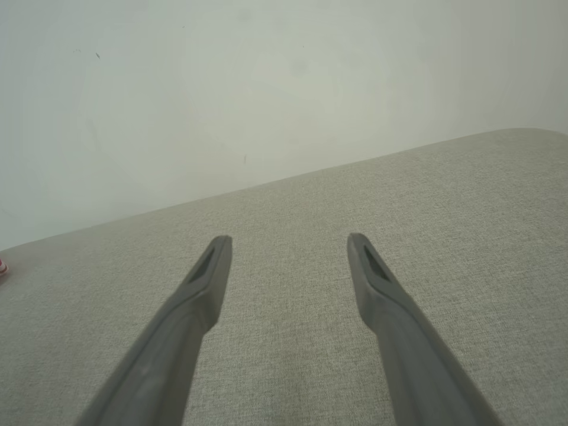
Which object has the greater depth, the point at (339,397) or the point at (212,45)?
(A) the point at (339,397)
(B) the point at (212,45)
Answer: B
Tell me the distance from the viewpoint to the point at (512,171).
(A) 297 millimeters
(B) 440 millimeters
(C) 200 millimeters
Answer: A
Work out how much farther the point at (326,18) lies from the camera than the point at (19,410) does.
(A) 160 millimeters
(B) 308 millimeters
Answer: B
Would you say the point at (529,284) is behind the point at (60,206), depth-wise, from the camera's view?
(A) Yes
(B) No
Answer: B
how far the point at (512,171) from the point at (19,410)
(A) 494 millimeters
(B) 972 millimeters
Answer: A
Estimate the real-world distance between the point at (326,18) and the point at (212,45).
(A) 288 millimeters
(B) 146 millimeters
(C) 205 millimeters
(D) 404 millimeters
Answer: C
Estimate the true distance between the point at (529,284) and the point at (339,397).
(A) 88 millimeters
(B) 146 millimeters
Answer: B
